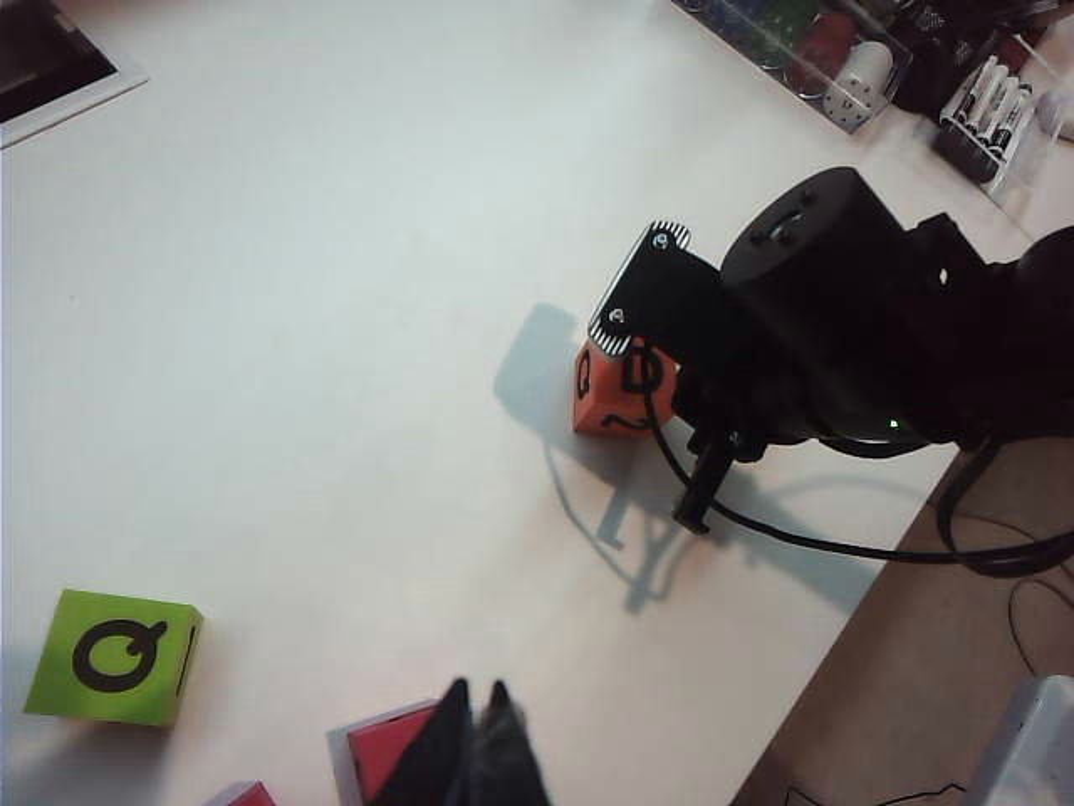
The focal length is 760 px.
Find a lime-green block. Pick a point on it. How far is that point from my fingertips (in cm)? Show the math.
Where the fingertips would meet: at (476, 710), depth ~ 9.5 cm
Lime-green block: at (114, 657), depth ~ 32.0 cm
Ahead = object depth - fingertip depth = 32.0 - 9.5 = 22.5 cm
Right of the fingertips ~ -17.3 cm
Down from the fingertips ~ 6.8 cm
Total distance = sqrt(ahead**2 + right**2 + down**2) = sqrt(22.5**2 + (-17.3)**2 + 6.8**2) = 29.2 cm
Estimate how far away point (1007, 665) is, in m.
1.475
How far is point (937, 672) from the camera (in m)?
1.421
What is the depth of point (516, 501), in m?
0.451
